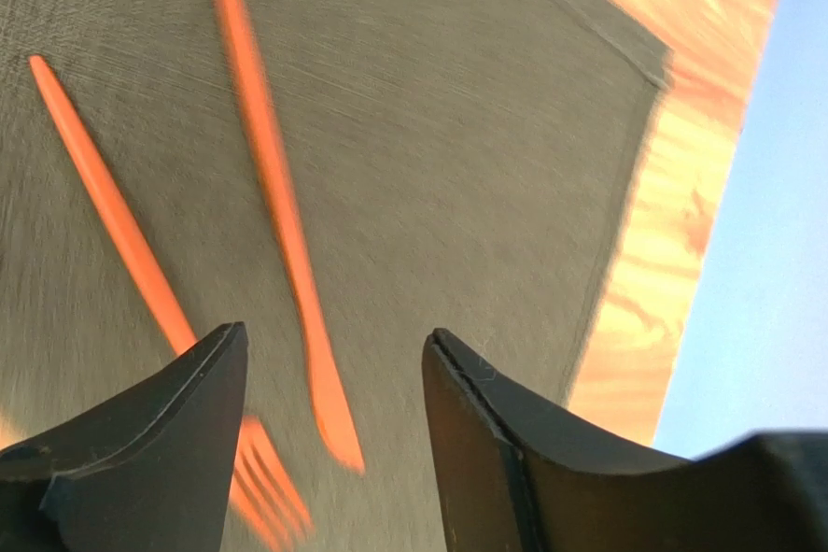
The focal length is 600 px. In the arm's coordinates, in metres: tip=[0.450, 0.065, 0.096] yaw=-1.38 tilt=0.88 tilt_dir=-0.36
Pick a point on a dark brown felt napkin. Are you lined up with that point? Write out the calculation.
Dark brown felt napkin: at (475, 175)
Spot straight below the gripper: (223, 290)
Gap right in the image ≈ 0.118 m
Gap up in the image ≈ 0.038 m
Image right, in the arm's axes = (cos(yaw), sin(yaw)) = (cos(-1.38), sin(-1.38)) = (0.190, -0.982)
Image up, in the arm's axes = (-sin(yaw), cos(yaw)) = (0.982, 0.190)
Move = gap right × image right + gap up × image up = 0.118 × (0.190, -0.982) + 0.038 × (0.982, 0.190) = (0.060, -0.109) m
Target = tip + move = (0.450, 0.065) + (0.060, -0.109) = (0.510, -0.044) m
Length of the move = √(0.060² + (-0.109)²) = 0.124 m
Lined up (within 0.02 m)? 0.124 ≥ 0.02, so no
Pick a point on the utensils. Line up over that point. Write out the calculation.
Utensils: at (273, 203)
Spot straight below the gripper: (223, 290)
Gap right in the image ≈ 0.020 m
Gap up in the image ≈ 0.030 m
Image right, in the arm's axes = (cos(yaw), sin(yaw)) = (cos(-1.38), sin(-1.38)) = (0.190, -0.982)
Image up, in the arm's axes = (-sin(yaw), cos(yaw)) = (0.982, 0.190)
Move = gap right × image right + gap up × image up = 0.020 × (0.190, -0.982) + 0.030 × (0.982, 0.190) = (0.033, -0.014) m
Target = tip + move = (0.450, 0.065) + (0.033, -0.014) = (0.483, 0.051) m
Length of the move = √(0.033² + (-0.014)²) = 0.036 m
Lined up before moving (within 0.02 m)? 0.036 ≥ 0.02, so no
